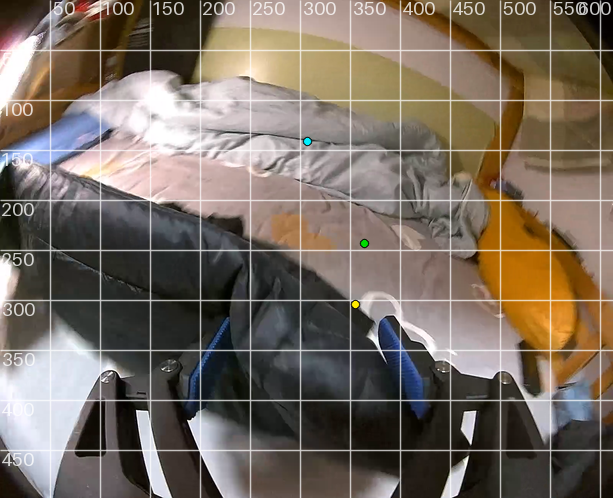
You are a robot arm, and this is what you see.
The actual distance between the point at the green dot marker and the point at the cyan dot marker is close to 352 millimetres.
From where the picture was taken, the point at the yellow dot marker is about 340 millimetres away.
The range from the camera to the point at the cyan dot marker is 630 millimetres.
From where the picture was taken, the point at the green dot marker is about 500 millimetres away.
